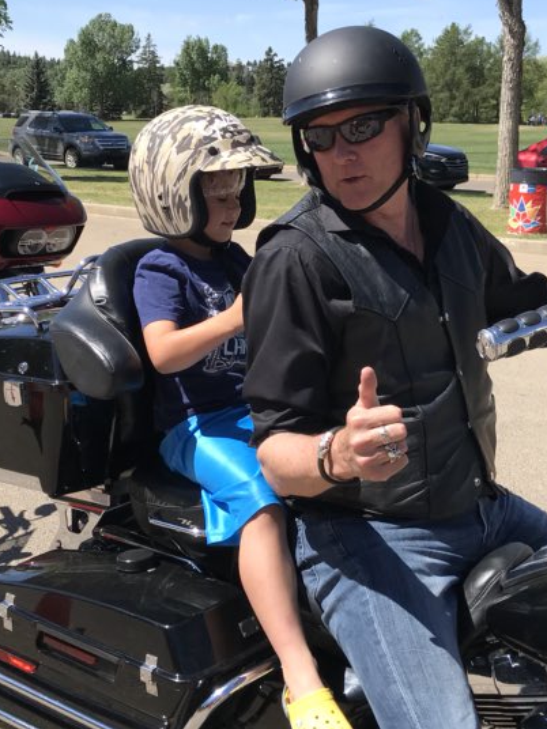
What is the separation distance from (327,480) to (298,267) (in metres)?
0.39

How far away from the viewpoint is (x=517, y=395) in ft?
23.0

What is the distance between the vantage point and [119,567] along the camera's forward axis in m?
2.60

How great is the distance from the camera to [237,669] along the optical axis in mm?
2318

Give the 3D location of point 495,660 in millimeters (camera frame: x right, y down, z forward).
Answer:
(413, 548, 2056)

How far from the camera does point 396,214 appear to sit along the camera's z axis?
7.13 ft

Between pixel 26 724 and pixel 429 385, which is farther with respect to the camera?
pixel 26 724

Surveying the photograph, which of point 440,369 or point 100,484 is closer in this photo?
point 440,369

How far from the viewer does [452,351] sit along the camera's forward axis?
2109 mm

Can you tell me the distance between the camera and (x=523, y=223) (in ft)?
45.7

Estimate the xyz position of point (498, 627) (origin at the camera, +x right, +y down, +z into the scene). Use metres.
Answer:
(0.41, 0.48, 2.00)

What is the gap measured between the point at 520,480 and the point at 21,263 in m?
3.30

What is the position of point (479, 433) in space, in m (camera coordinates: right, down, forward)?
(0.41, 0.14, 2.17)

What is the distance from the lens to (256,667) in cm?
230

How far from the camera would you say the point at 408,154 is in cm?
216

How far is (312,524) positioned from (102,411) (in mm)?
919

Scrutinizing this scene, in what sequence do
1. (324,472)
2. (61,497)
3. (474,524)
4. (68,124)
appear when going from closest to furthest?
(324,472), (474,524), (61,497), (68,124)

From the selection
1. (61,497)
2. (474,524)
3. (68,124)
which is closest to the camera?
(474,524)

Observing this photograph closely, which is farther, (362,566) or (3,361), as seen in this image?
(3,361)

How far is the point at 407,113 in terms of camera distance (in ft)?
6.98

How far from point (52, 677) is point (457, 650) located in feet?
3.34

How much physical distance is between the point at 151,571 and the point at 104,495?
1.38ft

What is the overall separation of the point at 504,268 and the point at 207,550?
924mm
